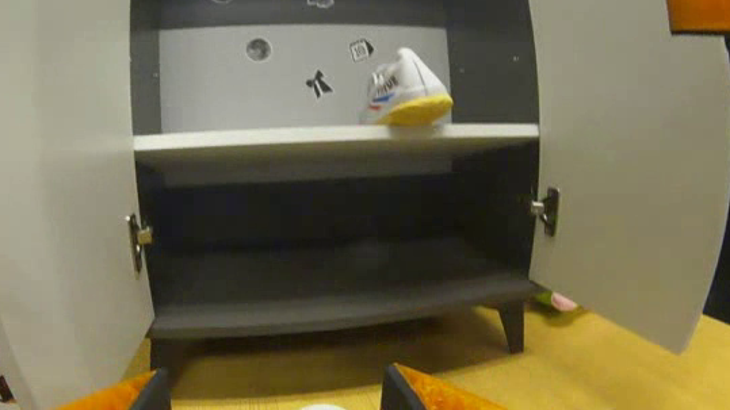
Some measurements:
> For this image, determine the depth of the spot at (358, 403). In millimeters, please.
Approximately 436 millimeters.
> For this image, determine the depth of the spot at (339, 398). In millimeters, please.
Approximately 445 millimeters.
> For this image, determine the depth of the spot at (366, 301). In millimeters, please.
Approximately 462 millimeters.
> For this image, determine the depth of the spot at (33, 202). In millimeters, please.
Approximately 177 millimeters.
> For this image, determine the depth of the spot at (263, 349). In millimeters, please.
Approximately 549 millimeters.
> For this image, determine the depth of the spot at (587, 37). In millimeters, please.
Approximately 361 millimeters.
